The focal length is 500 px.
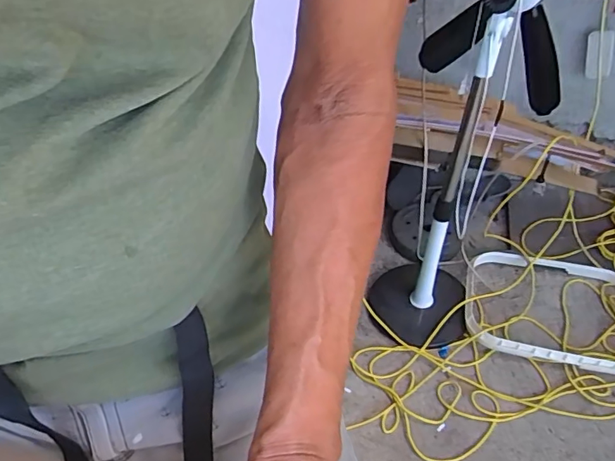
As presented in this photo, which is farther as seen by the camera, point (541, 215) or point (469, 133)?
point (541, 215)

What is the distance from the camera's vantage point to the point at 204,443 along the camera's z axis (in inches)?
15.75

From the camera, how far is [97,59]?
0.733ft

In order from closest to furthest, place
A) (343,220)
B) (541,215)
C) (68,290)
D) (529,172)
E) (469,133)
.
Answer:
1. (68,290)
2. (343,220)
3. (469,133)
4. (529,172)
5. (541,215)

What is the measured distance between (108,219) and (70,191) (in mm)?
25

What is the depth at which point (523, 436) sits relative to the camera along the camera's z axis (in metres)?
1.095

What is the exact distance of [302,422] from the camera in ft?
0.900

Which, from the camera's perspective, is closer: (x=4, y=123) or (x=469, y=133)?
(x=4, y=123)

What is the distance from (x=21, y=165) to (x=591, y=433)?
1.254 metres

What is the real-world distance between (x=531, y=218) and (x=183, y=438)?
1335mm

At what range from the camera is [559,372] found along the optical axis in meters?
1.179

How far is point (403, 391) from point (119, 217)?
41.37 inches

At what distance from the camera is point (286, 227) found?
1.023 feet

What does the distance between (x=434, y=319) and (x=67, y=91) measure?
3.957ft

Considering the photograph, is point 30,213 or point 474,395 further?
point 474,395

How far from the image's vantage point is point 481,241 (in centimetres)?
146.5

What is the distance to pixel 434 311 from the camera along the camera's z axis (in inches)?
51.67

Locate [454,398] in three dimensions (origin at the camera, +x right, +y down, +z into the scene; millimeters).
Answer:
(350, 401, 1144)

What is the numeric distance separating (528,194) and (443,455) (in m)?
0.805

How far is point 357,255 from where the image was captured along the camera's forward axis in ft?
0.990

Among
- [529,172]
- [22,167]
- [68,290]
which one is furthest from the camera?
[529,172]

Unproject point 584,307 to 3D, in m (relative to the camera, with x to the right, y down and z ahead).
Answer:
(0.757, 0.214, 1.329)

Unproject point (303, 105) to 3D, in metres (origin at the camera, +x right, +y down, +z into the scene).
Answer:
(-0.002, -0.076, 0.320)
